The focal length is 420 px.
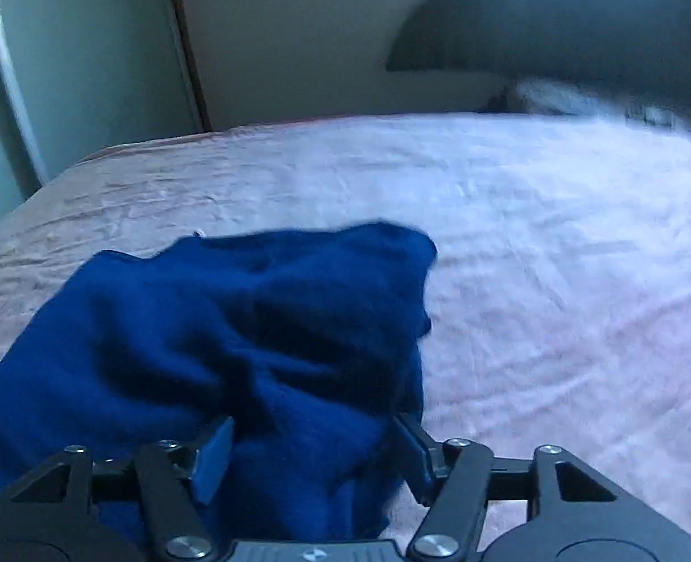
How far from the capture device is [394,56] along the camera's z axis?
124.9 cm

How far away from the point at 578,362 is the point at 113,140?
1.319 metres

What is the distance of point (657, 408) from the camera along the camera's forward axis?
0.153m

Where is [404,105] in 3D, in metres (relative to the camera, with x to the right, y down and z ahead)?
(0.207, -0.597, 1.339)

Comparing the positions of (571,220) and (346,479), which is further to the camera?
(571,220)

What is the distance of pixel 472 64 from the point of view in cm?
119.4

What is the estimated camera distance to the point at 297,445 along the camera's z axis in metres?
0.123

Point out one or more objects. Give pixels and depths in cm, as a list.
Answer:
- sheet [572,285]: 23.6 cm

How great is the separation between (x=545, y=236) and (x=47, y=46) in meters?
1.218

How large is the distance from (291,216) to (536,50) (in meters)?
1.214

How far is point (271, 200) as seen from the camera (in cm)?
38.8

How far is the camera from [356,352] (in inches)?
5.96

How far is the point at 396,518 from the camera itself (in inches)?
4.88

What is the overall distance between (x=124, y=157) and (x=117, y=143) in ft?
1.998

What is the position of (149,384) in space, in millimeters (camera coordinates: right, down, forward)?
(-83, 43, 160)

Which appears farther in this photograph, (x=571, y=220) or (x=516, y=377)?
(x=571, y=220)

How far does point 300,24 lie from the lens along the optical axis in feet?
4.110

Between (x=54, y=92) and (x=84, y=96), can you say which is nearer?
(x=54, y=92)
